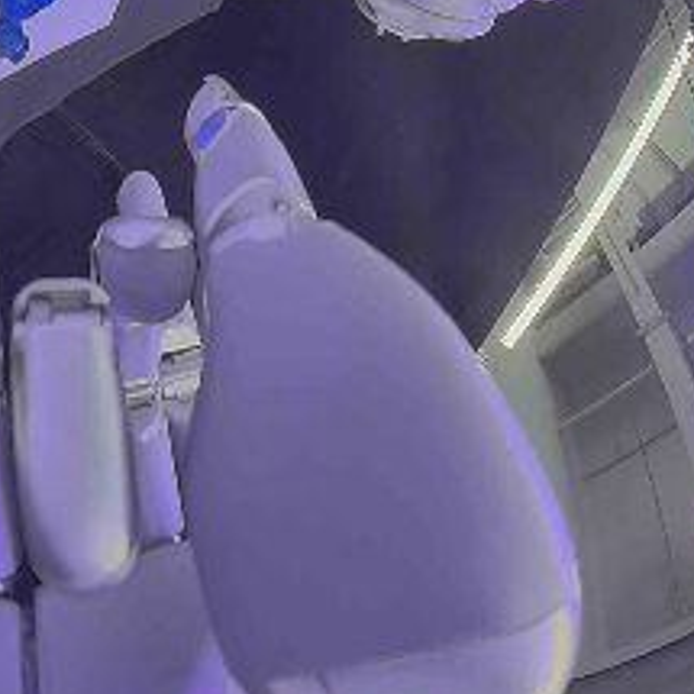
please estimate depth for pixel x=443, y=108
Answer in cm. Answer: It's about 109.5 cm away.
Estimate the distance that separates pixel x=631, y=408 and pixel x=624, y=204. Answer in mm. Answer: About 1284 mm.
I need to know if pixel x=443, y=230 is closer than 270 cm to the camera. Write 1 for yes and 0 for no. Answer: 1
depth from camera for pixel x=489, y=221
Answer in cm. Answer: Its depth is about 125.1 cm.
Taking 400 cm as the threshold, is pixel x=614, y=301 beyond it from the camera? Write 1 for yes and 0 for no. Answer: 0
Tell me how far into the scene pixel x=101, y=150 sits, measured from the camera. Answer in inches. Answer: Around 26.2 in.
